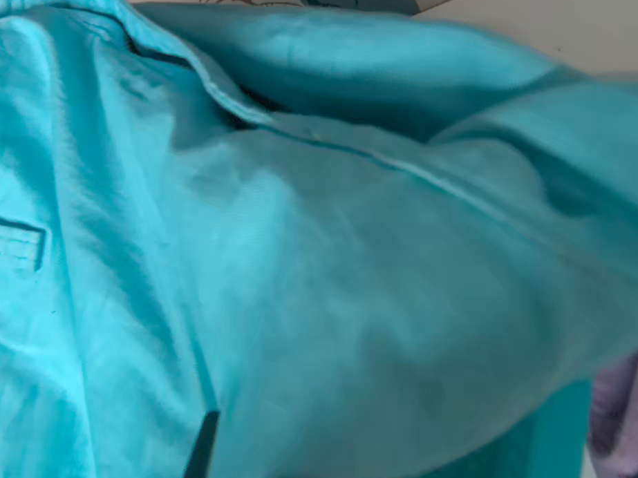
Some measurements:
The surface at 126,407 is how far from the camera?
12.7 cm
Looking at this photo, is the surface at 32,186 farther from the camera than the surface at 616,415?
no
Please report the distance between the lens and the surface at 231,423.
8.3 cm
